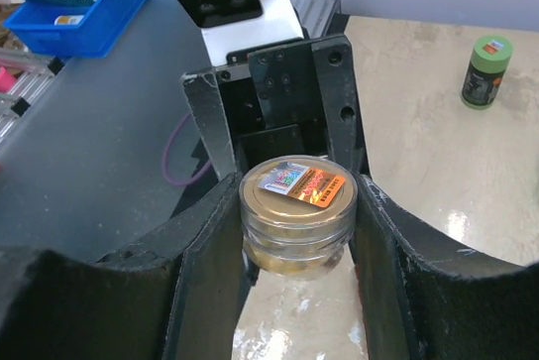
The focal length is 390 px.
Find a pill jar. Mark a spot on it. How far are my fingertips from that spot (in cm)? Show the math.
Where the fingertips would meet: at (300, 182), depth: about 14.9 cm
Pill jar: at (297, 198), depth: about 12.3 cm
Forward = object depth - fingertip depth = 12.3 - 14.9 = -2.6 cm
Right of the fingertips: about -0.1 cm
Down from the fingertips: about 0.2 cm
Total distance = sqrt(forward^2 + right^2 + down^2) = sqrt((-2.6)^2 + (-0.1)^2 + 0.2^2) = 2.6 cm
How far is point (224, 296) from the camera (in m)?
0.103
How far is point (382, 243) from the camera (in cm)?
9.4
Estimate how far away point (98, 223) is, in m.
0.573
